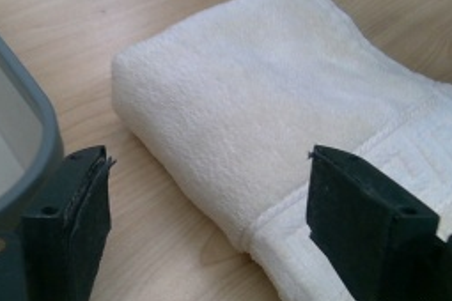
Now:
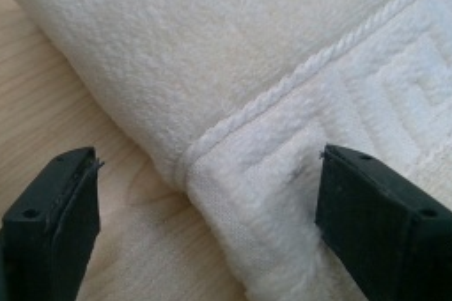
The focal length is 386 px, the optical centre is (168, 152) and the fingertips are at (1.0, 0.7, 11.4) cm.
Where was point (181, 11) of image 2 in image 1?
[244, 142]
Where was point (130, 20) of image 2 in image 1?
[213, 146]
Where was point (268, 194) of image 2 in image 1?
[301, 252]
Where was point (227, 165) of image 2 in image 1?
[275, 235]
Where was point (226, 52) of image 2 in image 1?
[271, 166]
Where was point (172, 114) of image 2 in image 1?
[240, 203]
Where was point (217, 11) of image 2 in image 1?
[265, 142]
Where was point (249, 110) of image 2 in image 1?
[287, 201]
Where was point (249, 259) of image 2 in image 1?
[291, 294]
